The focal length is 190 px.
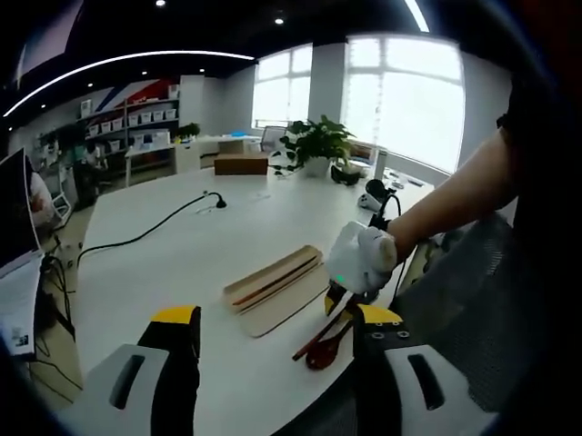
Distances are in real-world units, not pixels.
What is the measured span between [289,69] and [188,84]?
304.0cm

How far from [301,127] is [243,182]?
18.15 inches

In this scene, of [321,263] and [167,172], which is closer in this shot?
[321,263]

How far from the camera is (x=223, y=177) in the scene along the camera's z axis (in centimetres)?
97.1

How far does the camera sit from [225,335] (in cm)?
26.0

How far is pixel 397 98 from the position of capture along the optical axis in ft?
5.801

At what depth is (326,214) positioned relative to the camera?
67.1cm

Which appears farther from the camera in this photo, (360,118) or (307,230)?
(360,118)

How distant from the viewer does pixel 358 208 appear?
74.6 centimetres

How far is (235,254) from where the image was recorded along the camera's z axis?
1.452 ft

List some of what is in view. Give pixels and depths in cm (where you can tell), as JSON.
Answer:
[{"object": "table", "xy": [183, 263], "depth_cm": 39.3}, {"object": "cardboard box", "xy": [241, 164], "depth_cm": 100.3}, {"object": "spoon", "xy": [325, 349], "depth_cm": 23.7}, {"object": "case", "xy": [273, 287], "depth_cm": 35.8}, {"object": "black cable", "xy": [145, 233]}, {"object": "potted plant", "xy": [317, 144], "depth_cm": 100.3}]

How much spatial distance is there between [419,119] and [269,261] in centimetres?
247.0

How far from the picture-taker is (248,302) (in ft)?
1.046

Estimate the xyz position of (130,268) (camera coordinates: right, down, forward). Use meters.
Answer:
(-0.366, 0.117, 0.344)

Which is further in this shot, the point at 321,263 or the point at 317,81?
the point at 317,81

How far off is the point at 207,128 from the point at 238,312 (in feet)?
18.918

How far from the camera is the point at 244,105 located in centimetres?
426.1

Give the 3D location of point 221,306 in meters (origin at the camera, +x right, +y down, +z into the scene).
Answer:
(-0.111, 0.156, 0.310)
